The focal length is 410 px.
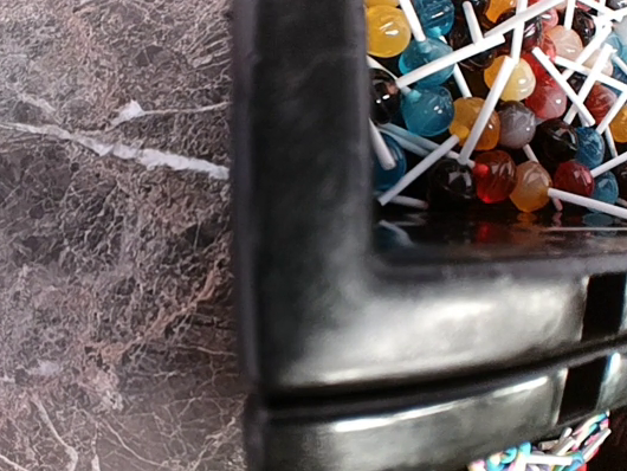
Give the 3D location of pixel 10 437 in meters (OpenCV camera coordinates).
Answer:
(-0.125, 0.082, 0.120)

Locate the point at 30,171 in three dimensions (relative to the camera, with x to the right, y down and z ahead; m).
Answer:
(-0.101, -0.024, 0.120)

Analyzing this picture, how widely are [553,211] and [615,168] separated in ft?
0.124

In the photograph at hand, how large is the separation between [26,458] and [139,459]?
0.053 m

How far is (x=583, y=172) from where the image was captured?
0.109 m

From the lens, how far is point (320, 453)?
3.9 centimetres

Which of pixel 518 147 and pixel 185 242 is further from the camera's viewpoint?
pixel 185 242

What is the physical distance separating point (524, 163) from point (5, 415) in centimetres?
20.8

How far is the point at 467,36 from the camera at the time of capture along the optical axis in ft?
0.338

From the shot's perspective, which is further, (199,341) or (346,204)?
(199,341)

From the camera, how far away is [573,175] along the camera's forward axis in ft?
0.356

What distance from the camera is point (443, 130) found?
0.100 meters

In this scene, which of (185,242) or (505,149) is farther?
(185,242)

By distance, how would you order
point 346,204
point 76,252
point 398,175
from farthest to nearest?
point 76,252, point 398,175, point 346,204

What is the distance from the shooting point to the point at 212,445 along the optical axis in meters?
0.136

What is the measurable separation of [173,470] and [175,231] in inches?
3.68

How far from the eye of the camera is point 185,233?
13.2 centimetres

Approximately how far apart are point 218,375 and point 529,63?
5.76 inches

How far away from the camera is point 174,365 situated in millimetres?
133

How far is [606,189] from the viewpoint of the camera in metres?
0.112

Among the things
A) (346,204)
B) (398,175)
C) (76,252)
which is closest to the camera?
(346,204)

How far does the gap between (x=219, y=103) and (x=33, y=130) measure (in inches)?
2.75

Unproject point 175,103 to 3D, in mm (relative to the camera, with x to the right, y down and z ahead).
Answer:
(-47, -46, 129)
